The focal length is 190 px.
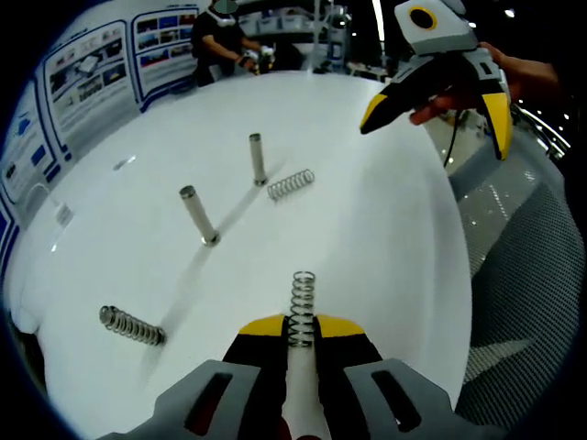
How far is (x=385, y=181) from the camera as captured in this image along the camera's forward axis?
217 mm

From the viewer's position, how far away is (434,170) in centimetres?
24.6

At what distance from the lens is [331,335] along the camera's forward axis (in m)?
0.079

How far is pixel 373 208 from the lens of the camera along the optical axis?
18.7 cm

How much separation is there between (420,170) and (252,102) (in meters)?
0.455

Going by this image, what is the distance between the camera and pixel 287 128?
31.2cm

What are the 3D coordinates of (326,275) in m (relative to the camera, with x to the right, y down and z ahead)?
(0.022, 0.038, 0.140)

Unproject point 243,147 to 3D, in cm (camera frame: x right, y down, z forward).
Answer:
(-7.9, -11.6, 26.7)

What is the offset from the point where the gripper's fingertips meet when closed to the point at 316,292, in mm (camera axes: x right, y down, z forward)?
(11, -10, 16)

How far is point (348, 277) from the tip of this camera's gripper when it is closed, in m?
0.047

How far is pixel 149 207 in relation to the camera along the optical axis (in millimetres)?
185

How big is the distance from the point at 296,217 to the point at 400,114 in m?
0.146

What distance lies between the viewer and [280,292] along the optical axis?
131 mm

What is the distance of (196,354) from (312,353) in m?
0.078

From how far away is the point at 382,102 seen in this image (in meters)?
0.141

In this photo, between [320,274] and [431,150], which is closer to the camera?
[320,274]

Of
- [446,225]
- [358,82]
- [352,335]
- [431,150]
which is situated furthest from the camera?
[358,82]

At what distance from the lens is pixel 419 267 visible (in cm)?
14.2

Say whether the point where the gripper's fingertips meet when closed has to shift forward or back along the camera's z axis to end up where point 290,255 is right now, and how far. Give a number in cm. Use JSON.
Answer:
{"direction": "forward", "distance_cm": 3.6}

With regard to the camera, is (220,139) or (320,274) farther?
(220,139)

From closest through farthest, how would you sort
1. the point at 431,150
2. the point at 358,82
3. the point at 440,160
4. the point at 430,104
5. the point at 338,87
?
the point at 430,104 → the point at 440,160 → the point at 431,150 → the point at 338,87 → the point at 358,82

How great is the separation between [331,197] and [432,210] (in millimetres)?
124

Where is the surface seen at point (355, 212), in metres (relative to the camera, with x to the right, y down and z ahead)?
(0.057, -0.012, 0.183)

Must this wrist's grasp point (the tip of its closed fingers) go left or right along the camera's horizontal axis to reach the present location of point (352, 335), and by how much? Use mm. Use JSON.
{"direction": "right", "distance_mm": 22}

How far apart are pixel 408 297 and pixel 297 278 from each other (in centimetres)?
8.9

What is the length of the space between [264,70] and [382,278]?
1.545m

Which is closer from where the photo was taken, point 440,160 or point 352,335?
point 352,335
